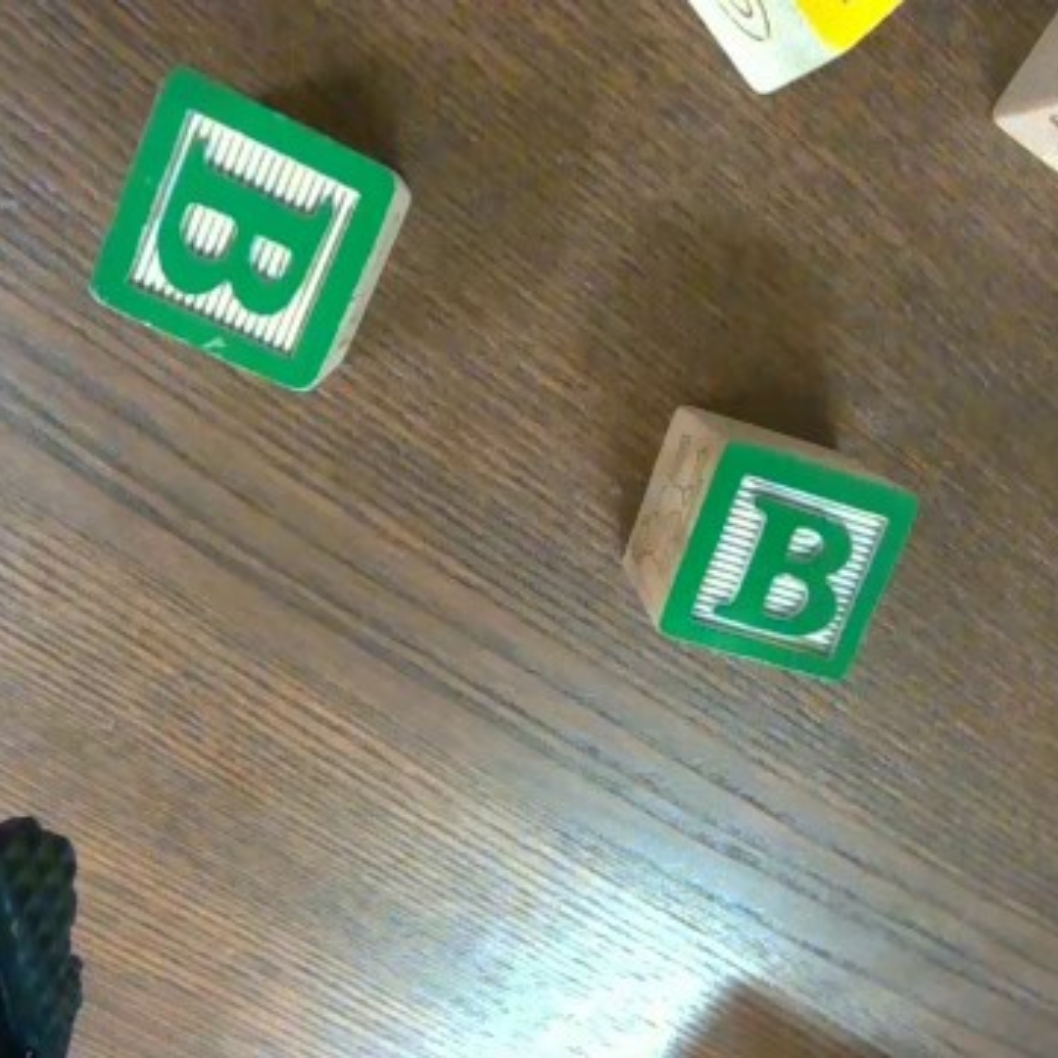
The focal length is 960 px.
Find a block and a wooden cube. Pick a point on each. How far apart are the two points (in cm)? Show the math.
Block: at (263, 210), depth ≈ 11.7 cm
Wooden cube: at (771, 48), depth ≈ 13.1 cm
Gap across the image ≈ 7.1 cm
Depth gap = 13.1 - 11.7 = 1.4 cm
Distance = √(gap across the image² + depth gap²) = √(7.1² + 1.4²) = 7.2 cm
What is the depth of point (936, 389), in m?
0.16
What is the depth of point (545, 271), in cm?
15.1
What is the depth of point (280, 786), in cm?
17.2
